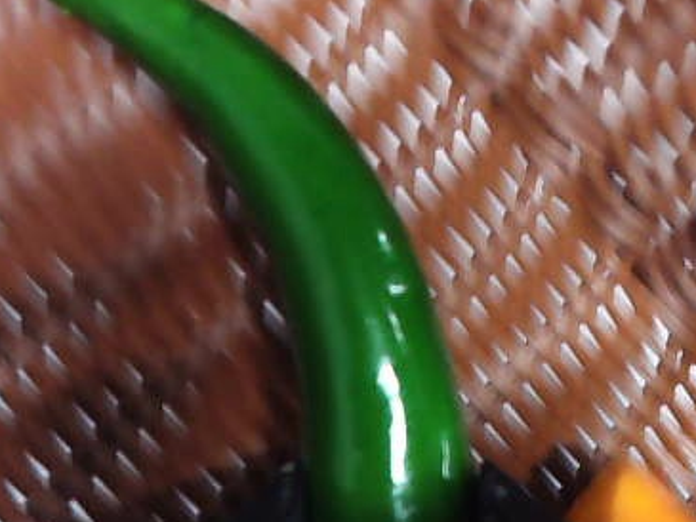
How far would I have to move to get from pixel (309, 52) to the green cucumber located at (338, 301) in a straight line? [mm] Answer in a sentence. Answer: That's roughly 74 mm.
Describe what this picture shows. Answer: A long, curved, shiny green object, which looks like a chili pepper, lies over a brown and white woven-looking surface, with a bit of something orange in the bottom right corner.
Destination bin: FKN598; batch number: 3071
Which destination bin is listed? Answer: FKN598
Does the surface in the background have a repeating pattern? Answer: Yes, it does.
